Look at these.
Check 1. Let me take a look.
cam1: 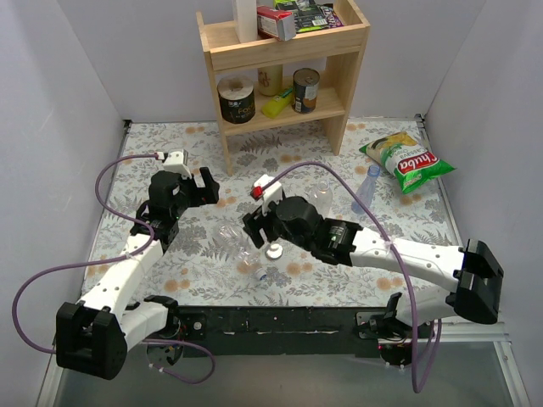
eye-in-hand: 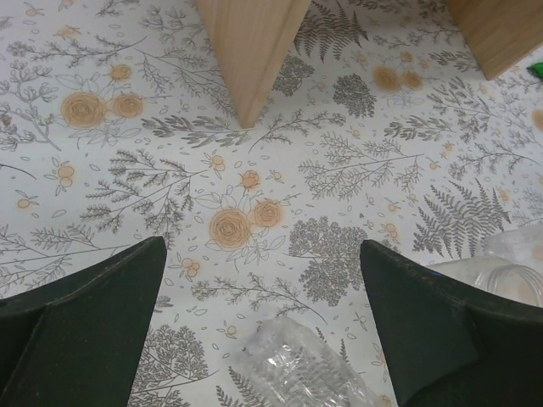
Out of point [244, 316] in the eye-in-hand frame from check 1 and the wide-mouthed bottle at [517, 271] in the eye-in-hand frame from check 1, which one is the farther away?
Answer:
point [244, 316] in the eye-in-hand frame from check 1
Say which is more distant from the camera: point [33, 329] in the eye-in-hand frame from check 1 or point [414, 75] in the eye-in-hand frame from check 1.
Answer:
point [414, 75] in the eye-in-hand frame from check 1
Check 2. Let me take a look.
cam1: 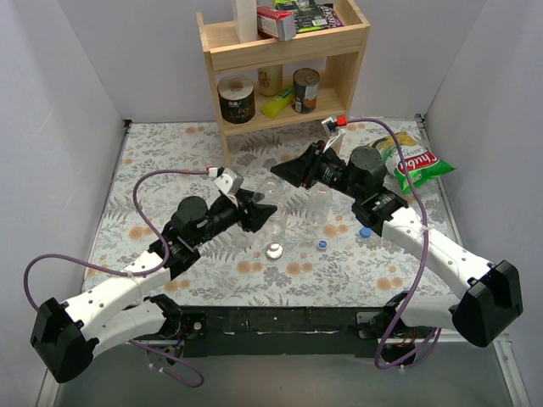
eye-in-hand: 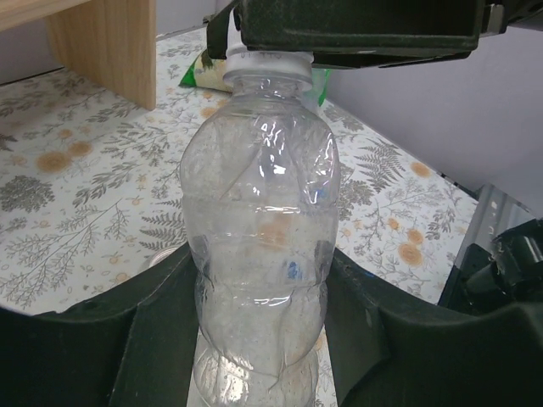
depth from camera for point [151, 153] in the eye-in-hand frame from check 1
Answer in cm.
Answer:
32.3 cm
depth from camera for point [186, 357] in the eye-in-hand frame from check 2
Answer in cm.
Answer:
11.4 cm
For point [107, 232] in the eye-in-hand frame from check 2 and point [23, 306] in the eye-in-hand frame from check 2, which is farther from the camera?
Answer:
point [107, 232] in the eye-in-hand frame from check 2
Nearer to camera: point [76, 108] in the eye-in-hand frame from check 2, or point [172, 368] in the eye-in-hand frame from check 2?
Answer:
point [172, 368] in the eye-in-hand frame from check 2
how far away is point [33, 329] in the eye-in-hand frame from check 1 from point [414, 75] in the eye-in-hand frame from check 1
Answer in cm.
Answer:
49.7 cm
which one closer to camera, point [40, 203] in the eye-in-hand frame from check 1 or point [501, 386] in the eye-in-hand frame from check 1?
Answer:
point [501, 386] in the eye-in-hand frame from check 1
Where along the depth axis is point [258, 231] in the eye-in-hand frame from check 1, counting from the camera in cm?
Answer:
32.8 cm
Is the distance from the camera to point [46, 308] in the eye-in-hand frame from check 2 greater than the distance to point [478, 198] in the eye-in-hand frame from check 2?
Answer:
no
